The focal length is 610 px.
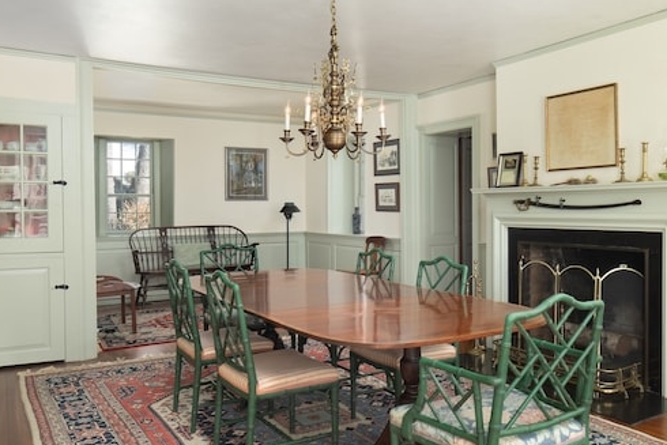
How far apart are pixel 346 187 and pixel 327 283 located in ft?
14.7

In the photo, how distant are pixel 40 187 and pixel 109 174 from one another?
3145 millimetres

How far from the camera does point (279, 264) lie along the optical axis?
851cm

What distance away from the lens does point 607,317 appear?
4211 mm

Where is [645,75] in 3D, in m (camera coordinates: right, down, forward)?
(1.97, -0.93, 3.79)

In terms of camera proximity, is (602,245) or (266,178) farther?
(266,178)

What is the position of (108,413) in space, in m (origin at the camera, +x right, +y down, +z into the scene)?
(-1.29, 1.09, 3.55)

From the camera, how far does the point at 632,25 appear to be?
3835mm

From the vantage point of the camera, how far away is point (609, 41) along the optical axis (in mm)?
4011

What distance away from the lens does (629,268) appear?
3924 millimetres

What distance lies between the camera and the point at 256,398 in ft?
8.72

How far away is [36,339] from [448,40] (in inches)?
148

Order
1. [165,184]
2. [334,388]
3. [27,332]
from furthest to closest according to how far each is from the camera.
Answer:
[165,184] > [27,332] > [334,388]

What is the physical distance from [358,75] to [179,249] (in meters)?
3.35

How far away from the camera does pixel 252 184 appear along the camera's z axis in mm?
8296

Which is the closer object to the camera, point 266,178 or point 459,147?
point 459,147

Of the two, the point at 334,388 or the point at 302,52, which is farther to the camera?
the point at 302,52

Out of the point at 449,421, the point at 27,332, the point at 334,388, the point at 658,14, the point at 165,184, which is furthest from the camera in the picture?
the point at 165,184

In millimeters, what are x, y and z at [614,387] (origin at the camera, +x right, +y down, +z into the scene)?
(1746, 1023, 3744)

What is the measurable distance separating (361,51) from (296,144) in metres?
4.10

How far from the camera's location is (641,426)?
3.24m

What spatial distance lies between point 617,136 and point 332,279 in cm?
209

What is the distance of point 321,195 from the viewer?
322 inches
